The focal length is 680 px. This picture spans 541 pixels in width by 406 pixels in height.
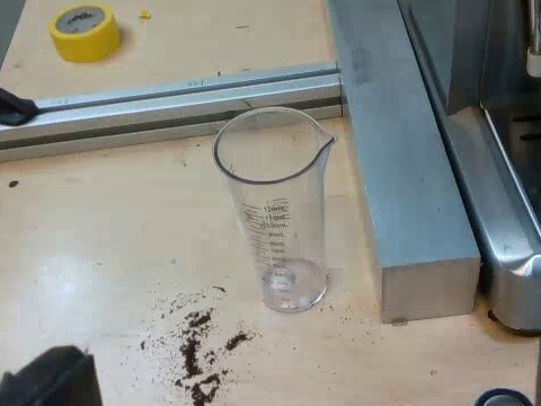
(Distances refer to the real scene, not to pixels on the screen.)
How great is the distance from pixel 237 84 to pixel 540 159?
238mm

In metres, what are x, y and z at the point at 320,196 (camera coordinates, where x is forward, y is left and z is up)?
(0.341, -0.025, 0.003)

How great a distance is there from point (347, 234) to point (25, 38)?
40.4cm

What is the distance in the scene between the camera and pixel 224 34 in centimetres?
62.8

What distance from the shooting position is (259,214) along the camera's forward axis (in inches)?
12.94

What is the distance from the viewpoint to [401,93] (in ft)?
1.458

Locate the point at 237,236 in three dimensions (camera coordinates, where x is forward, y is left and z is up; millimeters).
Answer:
(443, 22, -22)

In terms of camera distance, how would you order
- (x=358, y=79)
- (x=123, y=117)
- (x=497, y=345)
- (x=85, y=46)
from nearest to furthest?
(x=497, y=345), (x=358, y=79), (x=123, y=117), (x=85, y=46)

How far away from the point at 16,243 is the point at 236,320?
171 mm

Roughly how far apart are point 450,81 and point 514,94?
0.138 ft

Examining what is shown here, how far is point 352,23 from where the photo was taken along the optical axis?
509 millimetres

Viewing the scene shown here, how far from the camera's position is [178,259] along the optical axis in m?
0.436

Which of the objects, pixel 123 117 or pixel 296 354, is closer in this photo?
pixel 296 354

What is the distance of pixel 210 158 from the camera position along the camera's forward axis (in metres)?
0.504

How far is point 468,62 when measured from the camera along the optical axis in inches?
15.63

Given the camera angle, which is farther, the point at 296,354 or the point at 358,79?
the point at 358,79

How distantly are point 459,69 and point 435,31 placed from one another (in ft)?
0.134

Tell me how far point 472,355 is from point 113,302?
0.213 m

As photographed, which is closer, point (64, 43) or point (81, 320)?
point (81, 320)

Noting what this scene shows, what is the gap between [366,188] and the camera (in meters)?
0.388

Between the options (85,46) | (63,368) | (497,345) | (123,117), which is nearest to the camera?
(63,368)

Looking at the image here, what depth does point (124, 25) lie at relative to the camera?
2.166 ft

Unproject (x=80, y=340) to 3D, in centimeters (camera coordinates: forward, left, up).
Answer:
(40.1, 11.0, -8.0)
